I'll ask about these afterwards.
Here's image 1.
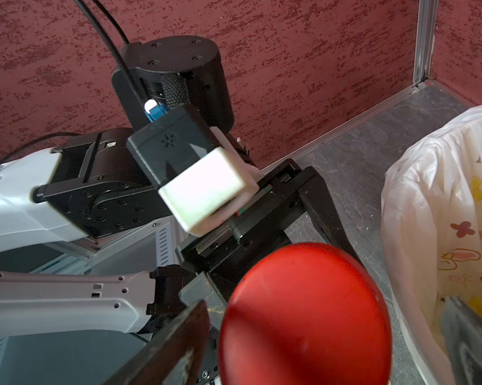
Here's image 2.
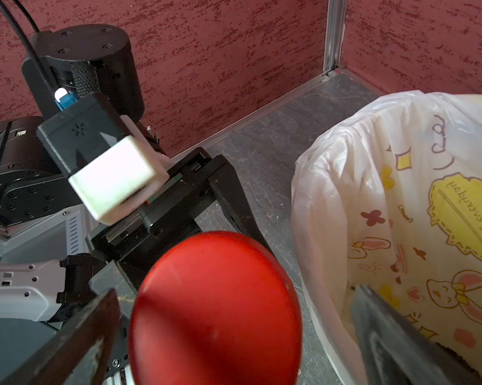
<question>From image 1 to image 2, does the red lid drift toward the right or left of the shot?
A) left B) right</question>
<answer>A</answer>
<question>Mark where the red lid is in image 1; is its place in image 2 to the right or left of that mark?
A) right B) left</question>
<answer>B</answer>
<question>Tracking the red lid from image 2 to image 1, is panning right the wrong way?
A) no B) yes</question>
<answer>A</answer>
